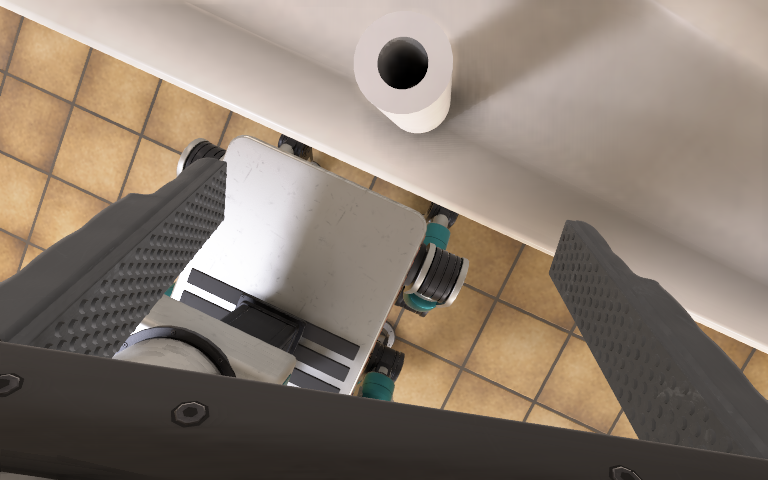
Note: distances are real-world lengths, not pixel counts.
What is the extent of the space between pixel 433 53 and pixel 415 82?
217mm

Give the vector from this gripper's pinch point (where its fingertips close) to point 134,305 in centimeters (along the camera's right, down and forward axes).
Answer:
(-6.7, 2.5, -7.2)

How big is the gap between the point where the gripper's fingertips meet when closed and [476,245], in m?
1.36

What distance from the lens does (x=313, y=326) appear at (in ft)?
2.98

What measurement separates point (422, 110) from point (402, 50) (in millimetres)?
68

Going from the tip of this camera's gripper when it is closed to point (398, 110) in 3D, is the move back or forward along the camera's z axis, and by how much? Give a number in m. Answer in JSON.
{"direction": "forward", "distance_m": 0.196}

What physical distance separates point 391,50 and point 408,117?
54 mm

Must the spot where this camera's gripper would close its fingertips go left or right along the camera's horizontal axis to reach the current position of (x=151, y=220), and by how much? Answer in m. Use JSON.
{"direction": "left", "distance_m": 0.066}

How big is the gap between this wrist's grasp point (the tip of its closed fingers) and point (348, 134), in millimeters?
448

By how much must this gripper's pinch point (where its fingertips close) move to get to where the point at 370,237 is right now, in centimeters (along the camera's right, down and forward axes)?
(-2.6, 0.4, 67.2)

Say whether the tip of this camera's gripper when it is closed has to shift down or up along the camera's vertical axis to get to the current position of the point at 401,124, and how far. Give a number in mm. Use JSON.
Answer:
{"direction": "up", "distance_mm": 103}

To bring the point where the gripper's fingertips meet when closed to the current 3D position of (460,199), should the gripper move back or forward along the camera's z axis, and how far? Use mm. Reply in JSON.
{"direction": "forward", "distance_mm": 425}

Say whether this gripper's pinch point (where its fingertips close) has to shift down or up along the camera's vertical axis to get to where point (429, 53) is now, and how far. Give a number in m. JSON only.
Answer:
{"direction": "up", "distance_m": 0.129}

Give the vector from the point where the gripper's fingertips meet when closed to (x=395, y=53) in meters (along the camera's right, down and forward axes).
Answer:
(0.006, -0.145, 0.235)

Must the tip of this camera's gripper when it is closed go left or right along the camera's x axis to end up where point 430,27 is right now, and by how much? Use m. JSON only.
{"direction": "right", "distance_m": 0.030}

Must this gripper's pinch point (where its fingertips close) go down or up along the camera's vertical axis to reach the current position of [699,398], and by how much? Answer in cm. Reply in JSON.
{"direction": "down", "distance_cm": 4.1}

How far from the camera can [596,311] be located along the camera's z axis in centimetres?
16.8

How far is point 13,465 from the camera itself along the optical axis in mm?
60

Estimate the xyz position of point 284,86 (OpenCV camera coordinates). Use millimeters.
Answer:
(-118, -182, 639)

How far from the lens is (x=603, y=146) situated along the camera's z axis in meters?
0.61
